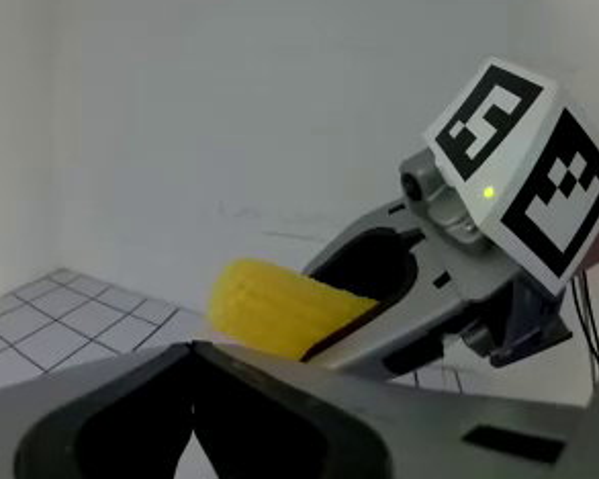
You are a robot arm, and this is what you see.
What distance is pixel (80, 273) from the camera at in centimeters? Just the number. 40.5
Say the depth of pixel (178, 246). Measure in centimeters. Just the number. 37.1
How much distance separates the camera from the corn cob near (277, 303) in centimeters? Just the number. 16.1
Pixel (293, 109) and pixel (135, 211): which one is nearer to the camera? pixel (293, 109)
